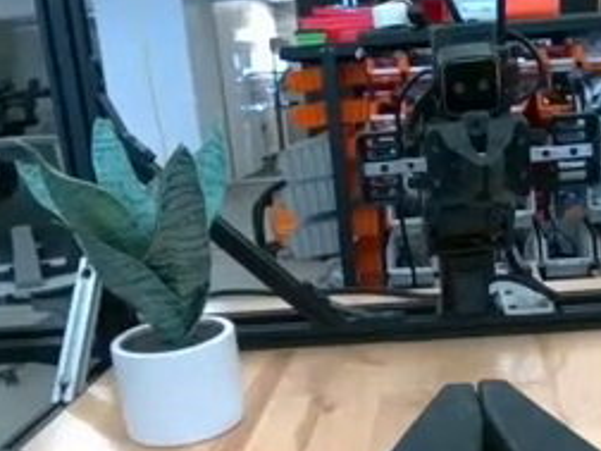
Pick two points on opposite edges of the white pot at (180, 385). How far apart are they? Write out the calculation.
Real size: about 9.1 cm
Opposite edges: (118, 390), (241, 376)
Size in the image = sqrt((241 - 118)^2 + (390 - 376)^2) = 124 px
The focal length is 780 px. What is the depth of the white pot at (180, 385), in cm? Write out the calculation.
Distance = focal length * real size / size in the image = 780 * 9.1 / 124 = 57.2 cm
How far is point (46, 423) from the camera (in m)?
0.638
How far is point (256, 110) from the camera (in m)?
5.104
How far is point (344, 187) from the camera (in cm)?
271.9
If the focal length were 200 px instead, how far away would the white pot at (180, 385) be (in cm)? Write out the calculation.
Distance = focal length * real size / size in the image = 200 * 9.1 / 124 = 14.7 cm
